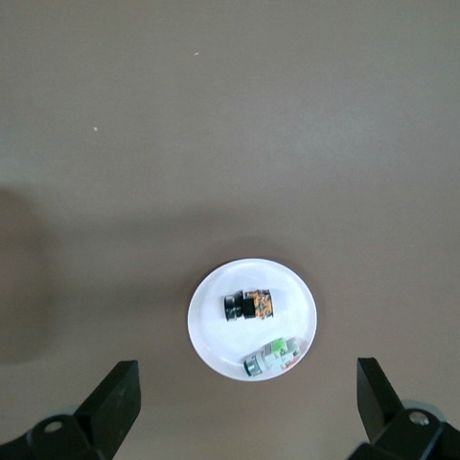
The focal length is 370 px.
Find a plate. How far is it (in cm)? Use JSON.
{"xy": [222, 342], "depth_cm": 54.9}
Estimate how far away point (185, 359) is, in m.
0.55
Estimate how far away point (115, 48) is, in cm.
47.9
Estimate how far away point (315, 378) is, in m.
0.57
